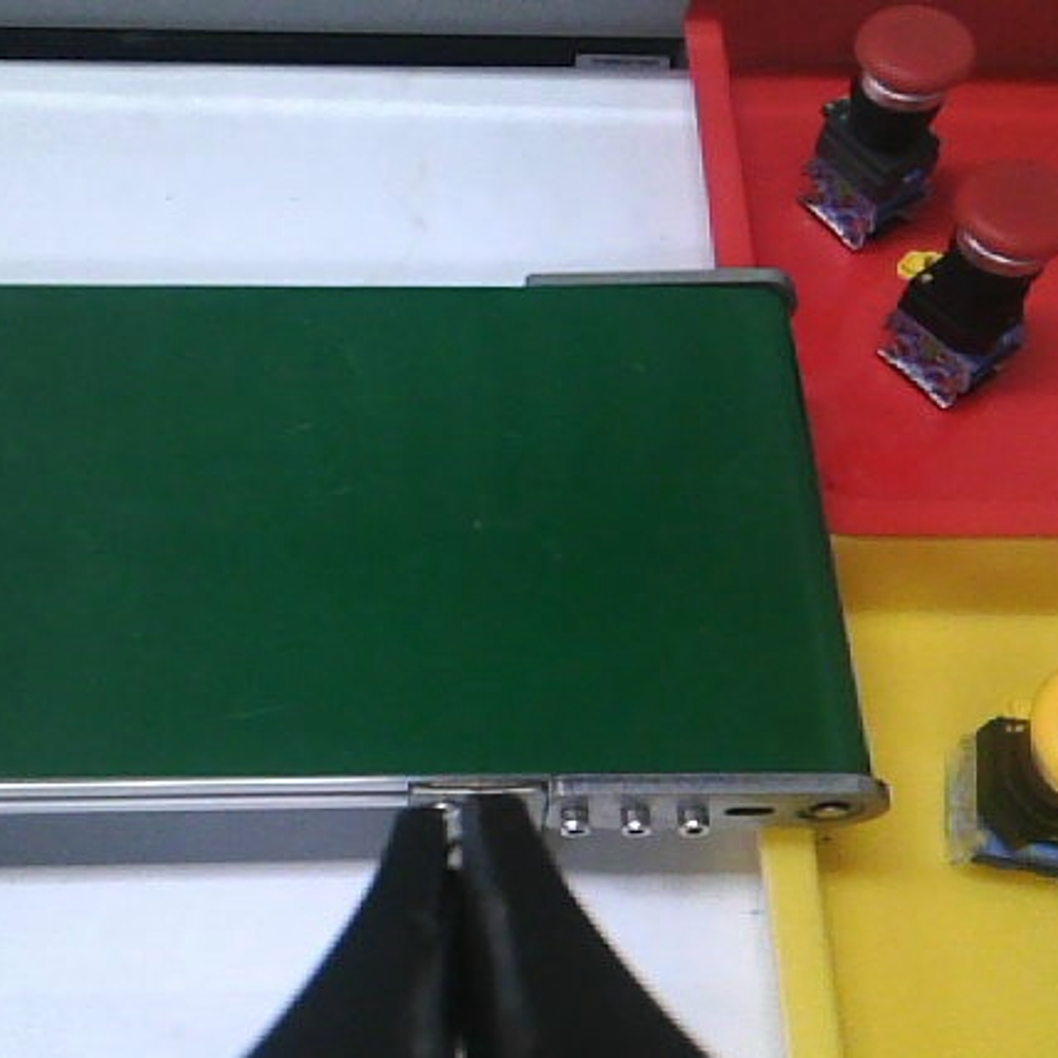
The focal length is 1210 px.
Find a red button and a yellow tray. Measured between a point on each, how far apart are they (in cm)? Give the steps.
Red button: pixel (915, 48), depth ≈ 39.0 cm
Yellow tray: pixel (997, 1027), depth ≈ 32.3 cm
Gap in the image plane ≈ 28.6 cm
Depth gap = 39.0 - 32.3 = 6.7 cm
Total distance = sqrt(gap in the image plane^2 + depth gap^2) = sqrt(28.6^2 + 6.7^2) = 29.4 cm
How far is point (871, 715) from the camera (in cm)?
36.5
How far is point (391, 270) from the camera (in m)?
0.450
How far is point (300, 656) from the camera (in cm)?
29.9
